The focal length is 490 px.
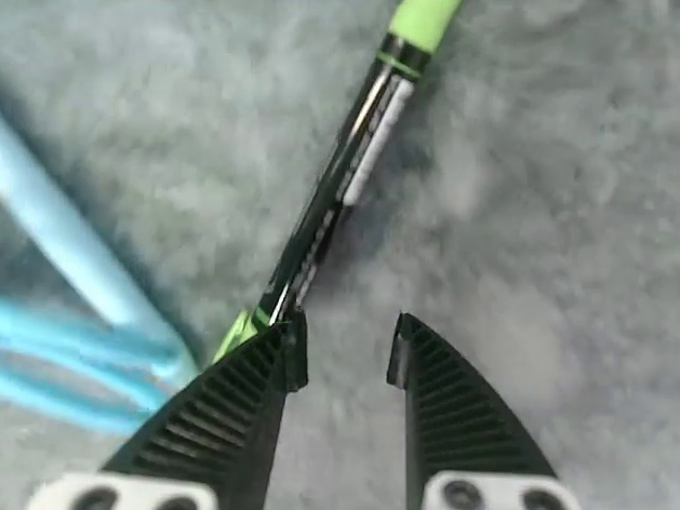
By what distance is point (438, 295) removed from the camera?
0.420 ft

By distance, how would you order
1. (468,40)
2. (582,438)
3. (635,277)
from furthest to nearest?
(582,438), (635,277), (468,40)

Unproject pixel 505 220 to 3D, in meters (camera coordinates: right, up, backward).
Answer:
(0.040, 0.008, -0.118)

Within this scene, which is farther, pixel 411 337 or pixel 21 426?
pixel 21 426

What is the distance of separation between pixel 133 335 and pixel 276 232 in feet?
0.16

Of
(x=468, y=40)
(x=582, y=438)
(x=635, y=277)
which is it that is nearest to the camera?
(x=468, y=40)

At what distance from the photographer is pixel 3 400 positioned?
0.503 ft

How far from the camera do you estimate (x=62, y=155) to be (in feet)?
0.39

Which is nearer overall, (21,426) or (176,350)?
(176,350)

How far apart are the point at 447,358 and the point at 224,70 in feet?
0.27

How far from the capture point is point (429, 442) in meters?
0.09

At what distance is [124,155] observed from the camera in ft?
0.39

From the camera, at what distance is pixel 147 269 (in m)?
0.13

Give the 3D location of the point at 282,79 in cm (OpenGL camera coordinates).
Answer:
(-1.3, 3.9, -10.8)

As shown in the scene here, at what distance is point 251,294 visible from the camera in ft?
0.43

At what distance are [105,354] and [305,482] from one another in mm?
76

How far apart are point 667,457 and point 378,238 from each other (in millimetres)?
117

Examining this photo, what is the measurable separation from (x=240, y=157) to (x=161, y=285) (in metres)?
0.04

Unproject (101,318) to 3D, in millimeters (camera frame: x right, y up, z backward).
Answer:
(-66, -18, -137)

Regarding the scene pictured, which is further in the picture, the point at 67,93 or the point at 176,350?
the point at 176,350

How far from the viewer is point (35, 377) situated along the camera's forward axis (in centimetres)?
14.6

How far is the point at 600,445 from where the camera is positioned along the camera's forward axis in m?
0.15
